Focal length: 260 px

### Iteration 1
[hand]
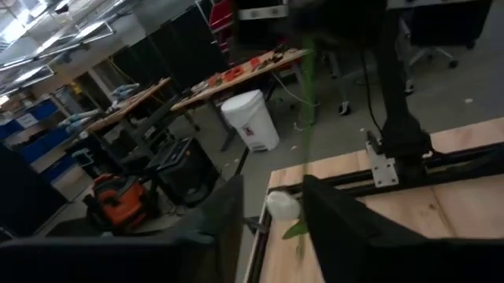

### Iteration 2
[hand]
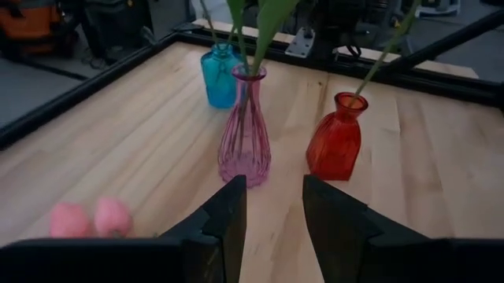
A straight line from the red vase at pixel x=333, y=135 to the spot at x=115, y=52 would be 7.9 feet long.
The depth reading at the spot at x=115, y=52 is 7.1 feet.
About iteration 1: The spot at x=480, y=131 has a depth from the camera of 2.0 feet.
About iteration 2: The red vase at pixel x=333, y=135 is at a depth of 1.0 feet.
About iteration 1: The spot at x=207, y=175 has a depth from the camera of 8.5 feet.
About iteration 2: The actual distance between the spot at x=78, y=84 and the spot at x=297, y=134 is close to 1.3 feet.
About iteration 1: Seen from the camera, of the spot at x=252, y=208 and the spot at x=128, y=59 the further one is the spot at x=128, y=59.
